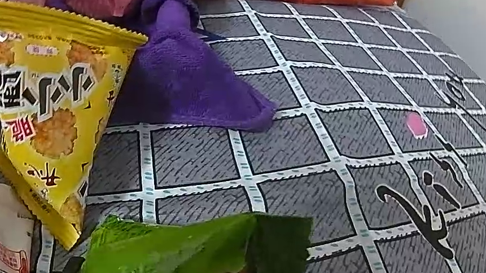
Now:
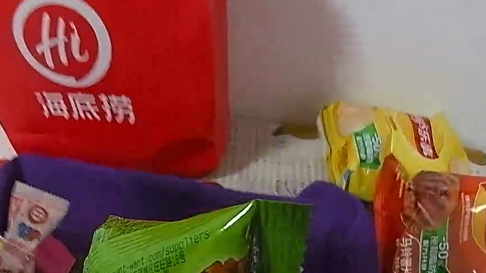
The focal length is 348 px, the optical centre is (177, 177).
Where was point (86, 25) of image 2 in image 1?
out of view
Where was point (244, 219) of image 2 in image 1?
on the gripper
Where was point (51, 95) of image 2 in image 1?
out of view
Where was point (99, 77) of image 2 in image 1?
out of view
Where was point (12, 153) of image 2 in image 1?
out of view
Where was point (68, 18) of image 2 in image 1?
out of view
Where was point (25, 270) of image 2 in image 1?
out of view
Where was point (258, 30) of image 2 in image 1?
out of view
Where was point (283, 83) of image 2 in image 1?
out of view
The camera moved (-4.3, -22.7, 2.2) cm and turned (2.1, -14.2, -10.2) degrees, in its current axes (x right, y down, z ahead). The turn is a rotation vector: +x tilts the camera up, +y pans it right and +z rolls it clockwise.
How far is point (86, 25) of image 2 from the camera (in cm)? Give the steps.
In image 1: out of view, so can't triangulate
Estimated depth ≈ 22.0 cm
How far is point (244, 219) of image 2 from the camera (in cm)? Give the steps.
In image 1: it moves with the camera, so can't triangulate
Estimated depth ≈ 6.0 cm
